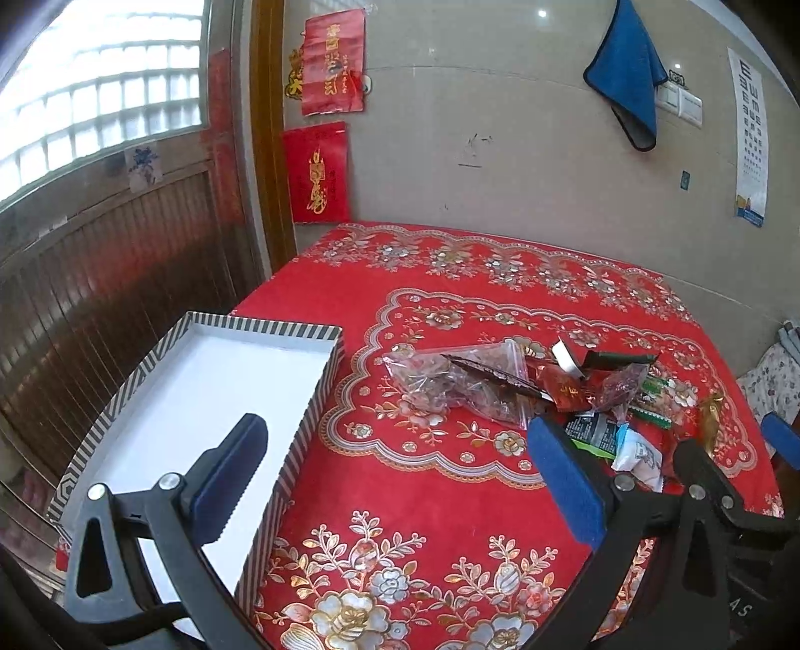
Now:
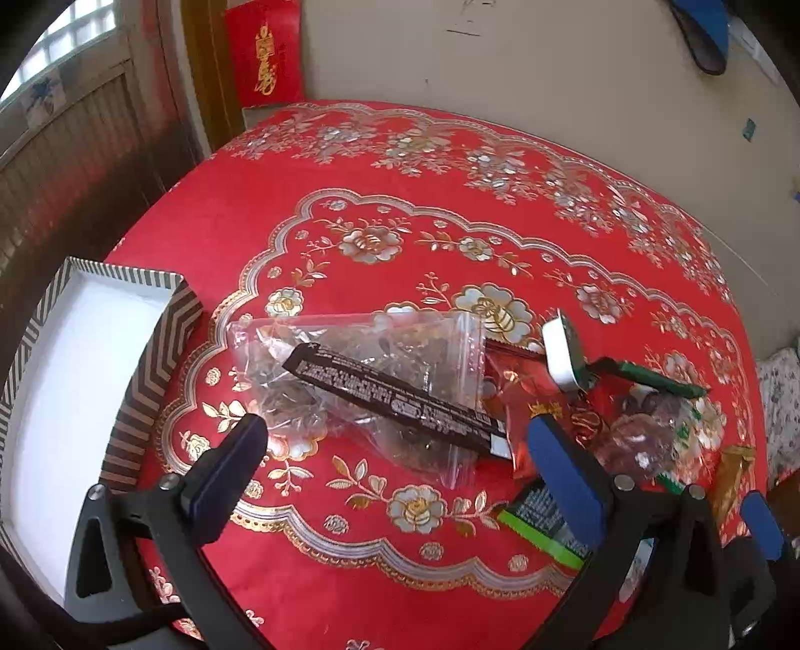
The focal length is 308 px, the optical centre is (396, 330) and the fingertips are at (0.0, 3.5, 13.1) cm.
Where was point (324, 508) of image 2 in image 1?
[458, 449]
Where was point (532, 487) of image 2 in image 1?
[569, 421]
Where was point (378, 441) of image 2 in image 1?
[484, 403]
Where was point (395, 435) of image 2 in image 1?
[494, 400]
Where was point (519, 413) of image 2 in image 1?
[552, 383]
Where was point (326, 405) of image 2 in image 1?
[454, 388]
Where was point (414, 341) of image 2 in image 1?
[490, 356]
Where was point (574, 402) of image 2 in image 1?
[580, 383]
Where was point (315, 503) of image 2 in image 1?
[451, 447]
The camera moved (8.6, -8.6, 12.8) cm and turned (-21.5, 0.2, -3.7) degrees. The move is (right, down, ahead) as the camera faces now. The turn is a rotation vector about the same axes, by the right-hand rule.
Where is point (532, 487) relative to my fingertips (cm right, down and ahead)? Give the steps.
Same point in image 1: (569, 421)
Lens distortion: significant, but it mostly cancels in the depth
Without the rotation = (569, 421) rotated by (21.5, -0.2, 3.7) degrees = (558, 313)
Parallax in y = 313 - 487 = -174 px
Pixels from centre = 313 - 330 = -17 px
Depth = (focal length · move down - pixels from centre · move ahead) / parallax = (308 · (-8.6) - (-17) · 12.8) / (-174) = (-2648.8 - (-217.6)) / (-174) = -2431.2 / (-174) = 14.0 cm
Right of the camera ≈ 7.4 cm
Down from the camera ≈ 8.6 cm
Offset = (right, down, depth) - fingertips = (7.4, 8.6, 14.0) - (0.0, 3.5, 13.1) = (7.4, 5.1, 0.9) cm
Between the fingers? no
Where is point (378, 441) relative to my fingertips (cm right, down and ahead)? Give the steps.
Same point in image 1: (484, 403)
Lens distortion: small
Without the rotation = (484, 403) rotated by (21.5, -0.2, 3.7) degrees = (480, 291)
Parallax in y = 291 - 441 = -150 px
Pixels from centre = 291 - 330 = -39 px
Depth = (focal length · move down - pixels from centre · move ahead) / parallax = (308 · (-8.6) - (-39) · 12.8) / (-150) = (-2648.8 - (-499.2)) / (-150) = -2149.6 / (-150) = 14.3 cm
Right of the camera ≈ -0.9 cm
Down from the camera ≈ 5.4 cm
Offset = (right, down, depth) - fingertips = (-0.9, 5.4, 14.3) - (0.0, 3.5, 13.1) = (-0.9, 1.9, 1.2) cm
Between the fingers? no
